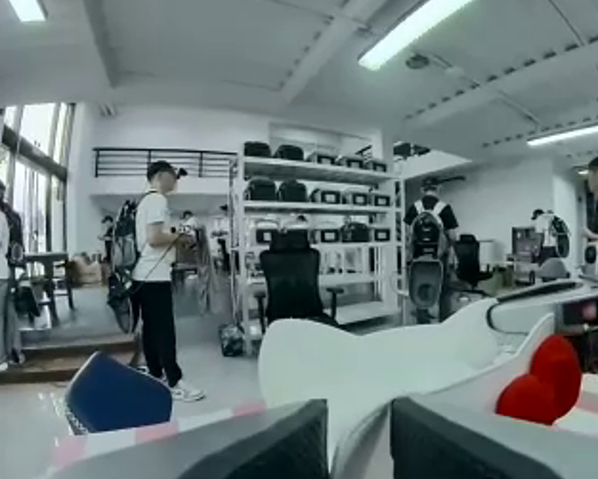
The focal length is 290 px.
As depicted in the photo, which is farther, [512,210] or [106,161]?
[106,161]

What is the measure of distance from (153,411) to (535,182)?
6364 mm

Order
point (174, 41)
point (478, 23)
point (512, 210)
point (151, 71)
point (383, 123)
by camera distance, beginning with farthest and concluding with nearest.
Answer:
1. point (512, 210)
2. point (383, 123)
3. point (151, 71)
4. point (174, 41)
5. point (478, 23)

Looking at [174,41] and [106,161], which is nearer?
[174,41]

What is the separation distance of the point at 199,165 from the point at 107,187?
2602mm

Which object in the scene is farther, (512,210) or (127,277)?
(512,210)

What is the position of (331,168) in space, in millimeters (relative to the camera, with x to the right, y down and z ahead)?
(351, -803, 3226)

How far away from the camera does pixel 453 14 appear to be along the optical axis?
1892mm

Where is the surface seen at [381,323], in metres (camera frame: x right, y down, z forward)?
(1.028, 1.081, 3.480)

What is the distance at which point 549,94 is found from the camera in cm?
267.9

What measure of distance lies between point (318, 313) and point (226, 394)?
967 mm

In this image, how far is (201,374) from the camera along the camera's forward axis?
235.4 cm

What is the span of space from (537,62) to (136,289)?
13.906 feet

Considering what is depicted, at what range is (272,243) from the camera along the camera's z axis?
8.276 feet

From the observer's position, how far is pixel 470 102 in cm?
314.9

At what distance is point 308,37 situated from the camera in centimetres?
248.4

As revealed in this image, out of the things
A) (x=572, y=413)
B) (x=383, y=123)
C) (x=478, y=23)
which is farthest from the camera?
(x=383, y=123)

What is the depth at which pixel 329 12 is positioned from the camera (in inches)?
83.37

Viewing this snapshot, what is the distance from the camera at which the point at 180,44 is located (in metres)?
2.556

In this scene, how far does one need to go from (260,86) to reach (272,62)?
559 mm

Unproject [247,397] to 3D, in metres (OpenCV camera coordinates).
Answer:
(-0.412, 1.143, 1.964)

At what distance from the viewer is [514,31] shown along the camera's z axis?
1.873 m

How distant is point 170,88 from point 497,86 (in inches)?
149.10
